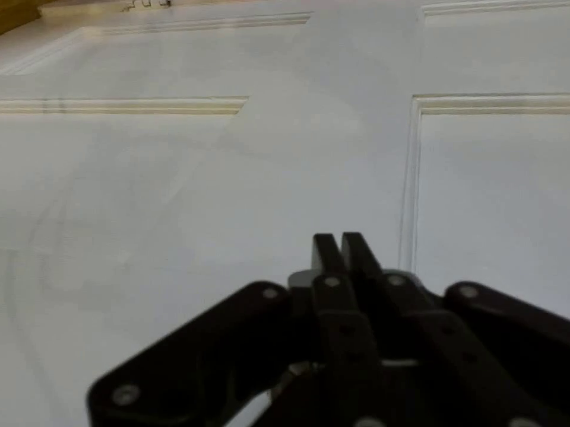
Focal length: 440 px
- Depth check: is the surface at <51, 46> in front of the surface at <502, 310> from the camera's point of view? Yes or no?
- no
- From where this photo was taken, how far away is the surface at <535, 47>? (in m) Roughly is fine.
- 0.58 m
- the depth at the surface at <211, 213>? (in m) Roughly is fine.
- 0.34 m
- Tell which is farther away: the surface at <176, 110> or the surface at <395, 279>.
- the surface at <176, 110>
- Is the surface at <307, 303> more distant from the camera than 0.06 m? Yes or no?
- yes
- Can you measure the surface at <502, 310> to the surface at <307, 303>? (in m) Roughly is fine.
- 0.05 m
